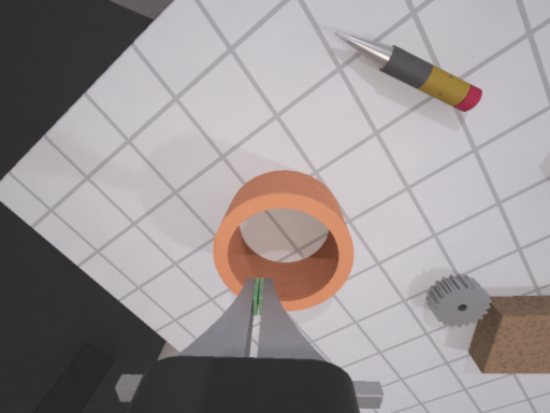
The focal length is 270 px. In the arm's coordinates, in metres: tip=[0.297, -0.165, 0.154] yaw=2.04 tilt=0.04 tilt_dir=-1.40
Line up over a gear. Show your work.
Gear: at (458, 300)
Going straight down, the gripper lands at: (269, 225)
Error right in the image ≈ 0.162 m
Error up in the image ≈ -0.056 m
Image right, in the arm's axes = (cos(yaw), sin(yaw)) = (cos(2.04), sin(2.04)) = (-0.452, 0.892)
Image up, in the arm's axes = (-sin(yaw), cos(yaw)) = (-0.892, -0.452)
Move = error right × image right + error up × image up = 0.162 × (-0.452, 0.892) + (-0.056) × (-0.892, -0.452) = (-0.023, 0.170) m
Goal = tip + move = (0.297, -0.165) + (-0.023, 0.170) = (0.274, 0.005) m
Length of the move = √((-0.023)² + 0.170²) = 0.172 m
Lined up already (within 0.02 m)? 0.172 ≥ 0.02, so no
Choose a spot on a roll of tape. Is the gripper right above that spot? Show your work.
Roll of tape: at (294, 275)
Going straight down, the gripper lands at: (269, 225)
Error right in the image ≈ 0.023 m
Error up in the image ≈ -0.035 m
Image right, in the arm's axes = (cos(yaw), sin(yaw)) = (cos(2.04), sin(2.04)) = (-0.452, 0.892)
Image up, in the arm's axes = (-sin(yaw), cos(yaw)) = (-0.892, -0.452)
Move = error right × image right + error up × image up = 0.023 × (-0.452, 0.892) + (-0.035) × (-0.892, -0.452) = (0.021, 0.036) m
Goal = tip + move = (0.297, -0.165) + (0.021, 0.036) = (0.318, -0.129) m
Length of the move = √(0.021² + 0.036²) = 0.042 m
Lined up (within 0.02 m)? 0.042 ≥ 0.02, so no
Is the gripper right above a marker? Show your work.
Marker: at (417, 72)
Going straight down, the gripper lands at: (269, 225)
Error right in the image ≈ 0.090 m
Error up in the image ≈ 0.117 m
Image right, in the arm's axes = (cos(yaw), sin(yaw)) = (cos(2.04), sin(2.04)) = (-0.452, 0.892)
Image up, in the arm's axes = (-sin(yaw), cos(yaw)) = (-0.892, -0.452)
Move = error right × image right + error up × image up = 0.090 × (-0.452, 0.892) + 0.117 × (-0.892, -0.452) = (-0.145, 0.027) m
Goal = tip + move = (0.297, -0.165) + (-0.145, 0.027) = (0.152, -0.138) m
Length of the move = √((-0.145)² + 0.027²) = 0.147 m
Lined up (within 0.02 m)? 0.147 ≥ 0.02, so no
